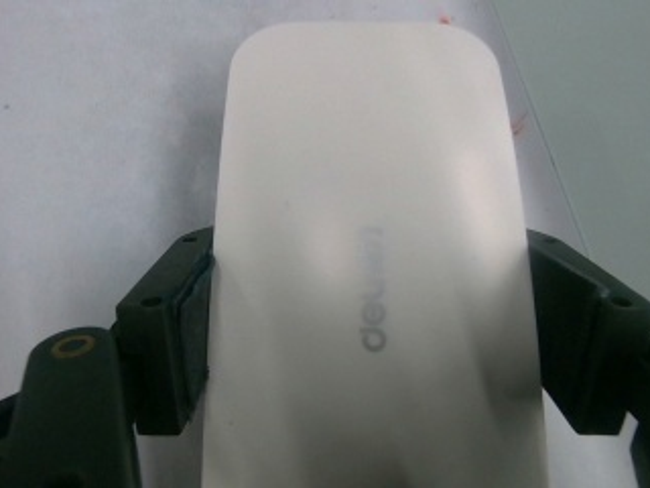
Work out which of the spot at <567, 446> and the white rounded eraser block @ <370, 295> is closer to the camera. The white rounded eraser block @ <370, 295>.
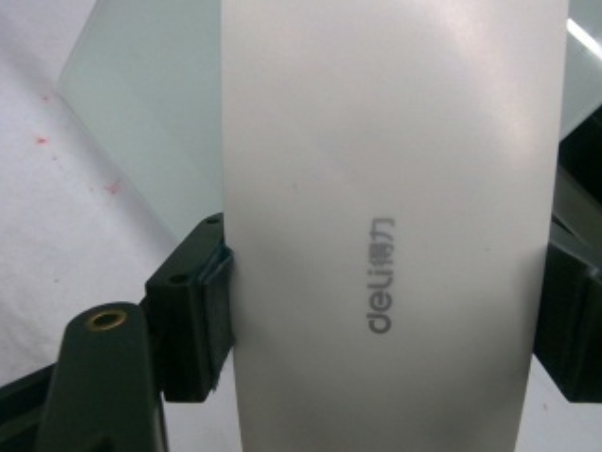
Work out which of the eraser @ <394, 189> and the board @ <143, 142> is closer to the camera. The eraser.
